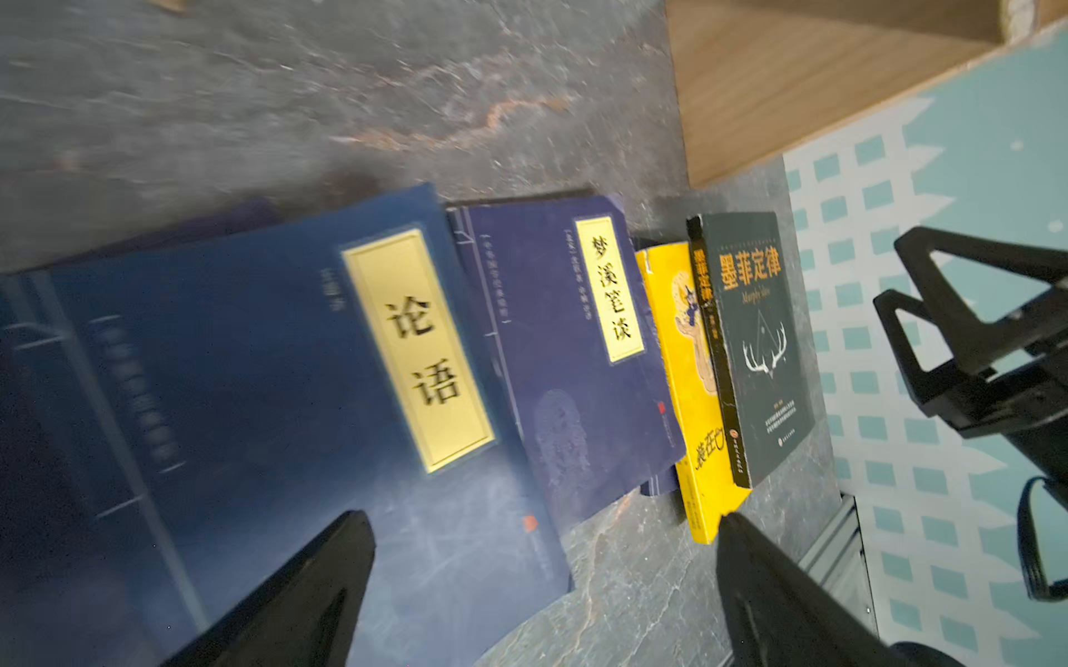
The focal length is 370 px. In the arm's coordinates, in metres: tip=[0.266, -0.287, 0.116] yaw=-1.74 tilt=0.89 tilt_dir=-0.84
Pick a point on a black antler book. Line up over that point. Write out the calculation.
Black antler book: at (736, 246)
Where the gripper would land: (424, 486)
Gap right in the picture ≈ 0.259 m
Gap up in the picture ≈ 0.154 m
Picture right, in the arm's axes = (cos(yaw), sin(yaw)) = (cos(-1.74), sin(-1.74)) = (-0.168, -0.986)
Picture up, in the arm's axes = (-sin(yaw), cos(yaw)) = (0.986, -0.168)
Move = gap right × picture right + gap up × picture up = 0.259 × (-0.168, -0.986) + 0.154 × (0.986, -0.168) = (0.108, -0.281) m
New position = tip + move = (0.266, -0.287) + (0.108, -0.281) = (0.374, -0.568) m
Distance to move = √(0.108² + (-0.281)²) = 0.301 m
Lined up before moving (within 0.02 m)? 0.301 ≥ 0.02, so no
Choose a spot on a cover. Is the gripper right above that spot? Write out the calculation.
Cover: at (547, 255)
Where the gripper would land: (424, 486)
Gap right in the picture ≈ 0.079 m
Gap up in the picture ≈ 0.116 m
Picture right, in the arm's axes = (cos(yaw), sin(yaw)) = (cos(-1.74), sin(-1.74)) = (-0.168, -0.986)
Picture up, in the arm's axes = (-sin(yaw), cos(yaw)) = (0.986, -0.168)
Move = gap right × picture right + gap up × picture up = 0.079 × (-0.168, -0.986) + 0.116 × (0.986, -0.168) = (0.101, -0.097) m
New position = tip + move = (0.266, -0.287) + (0.101, -0.097) = (0.367, -0.384) m
Distance to move = √(0.101² + (-0.097)²) = 0.140 m
Lined up (within 0.02 m)? 0.140 ≥ 0.02, so no
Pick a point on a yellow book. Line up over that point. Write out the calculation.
Yellow book: at (713, 496)
Where the gripper would land: (424, 486)
Gap right in the picture ≈ 0.233 m
Gap up in the picture ≈ -0.037 m
Picture right, in the arm's axes = (cos(yaw), sin(yaw)) = (cos(-1.74), sin(-1.74)) = (-0.168, -0.986)
Picture up, in the arm's axes = (-sin(yaw), cos(yaw)) = (0.986, -0.168)
Move = gap right × picture right + gap up × picture up = 0.233 × (-0.168, -0.986) + (-0.037) × (0.986, -0.168) = (-0.076, -0.224) m
New position = tip + move = (0.266, -0.287) + (-0.076, -0.224) = (0.190, -0.511) m
Distance to move = √((-0.076)² + (-0.224)²) = 0.237 m
Lined up before moving (within 0.02 m)? 0.237 ≥ 0.02, so no
